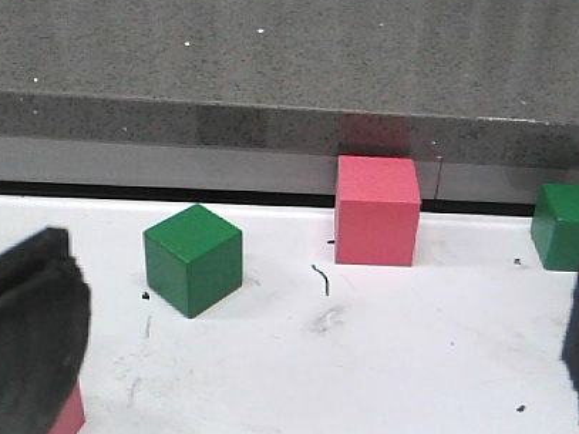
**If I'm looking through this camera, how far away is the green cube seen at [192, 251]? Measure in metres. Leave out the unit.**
0.454

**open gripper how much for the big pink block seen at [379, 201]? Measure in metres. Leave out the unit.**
0.060

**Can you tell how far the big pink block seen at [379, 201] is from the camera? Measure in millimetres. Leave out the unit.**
498

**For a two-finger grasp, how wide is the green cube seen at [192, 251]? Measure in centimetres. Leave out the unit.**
7.5

